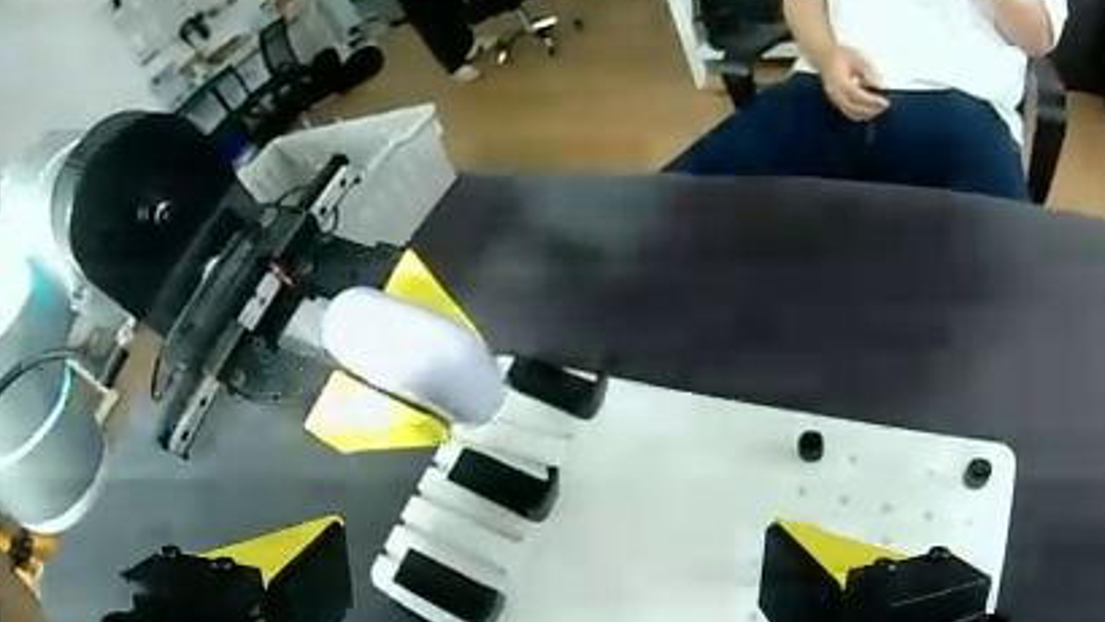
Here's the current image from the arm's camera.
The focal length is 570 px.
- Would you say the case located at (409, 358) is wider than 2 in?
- no
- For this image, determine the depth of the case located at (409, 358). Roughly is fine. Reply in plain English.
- The case located at (409, 358) appears at a camera distance of 0.15 m.
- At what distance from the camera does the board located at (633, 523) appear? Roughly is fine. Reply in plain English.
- In this image, the depth of the board located at (633, 523) is roughly 0.26 m.
